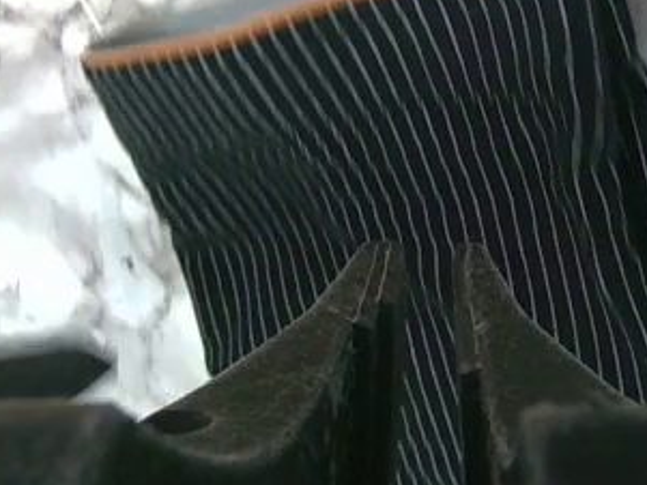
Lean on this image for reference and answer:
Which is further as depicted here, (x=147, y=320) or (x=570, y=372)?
(x=147, y=320)

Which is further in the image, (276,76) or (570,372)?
(276,76)

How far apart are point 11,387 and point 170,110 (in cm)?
8.7

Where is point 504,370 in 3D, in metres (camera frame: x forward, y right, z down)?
(0.086, 0.019, 0.013)

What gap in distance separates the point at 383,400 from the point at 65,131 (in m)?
0.219

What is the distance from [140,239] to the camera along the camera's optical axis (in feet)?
1.005

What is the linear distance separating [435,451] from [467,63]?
0.417 feet

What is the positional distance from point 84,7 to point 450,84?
13.3 centimetres

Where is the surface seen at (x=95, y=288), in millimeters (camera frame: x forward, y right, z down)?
(335, -83, 16)

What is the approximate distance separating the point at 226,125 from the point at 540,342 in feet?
0.541

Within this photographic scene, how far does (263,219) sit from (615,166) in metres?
0.111

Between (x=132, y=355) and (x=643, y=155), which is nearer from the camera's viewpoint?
(x=643, y=155)

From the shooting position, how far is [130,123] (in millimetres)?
259

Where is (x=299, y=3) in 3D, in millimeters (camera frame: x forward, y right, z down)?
(210, -6, -60)

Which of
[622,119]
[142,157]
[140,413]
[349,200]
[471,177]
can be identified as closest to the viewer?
[622,119]

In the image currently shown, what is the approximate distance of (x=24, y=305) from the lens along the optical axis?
370 mm

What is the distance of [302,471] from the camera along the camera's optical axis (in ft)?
0.220

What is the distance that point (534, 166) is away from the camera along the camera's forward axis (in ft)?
0.644

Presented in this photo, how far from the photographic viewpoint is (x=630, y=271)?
194 millimetres

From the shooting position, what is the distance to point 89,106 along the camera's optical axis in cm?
29.2

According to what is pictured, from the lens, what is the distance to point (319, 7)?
20.6 centimetres

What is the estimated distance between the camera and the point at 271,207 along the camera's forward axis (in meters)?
0.252

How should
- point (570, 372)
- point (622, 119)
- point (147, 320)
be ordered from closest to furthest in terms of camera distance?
point (570, 372) < point (622, 119) < point (147, 320)
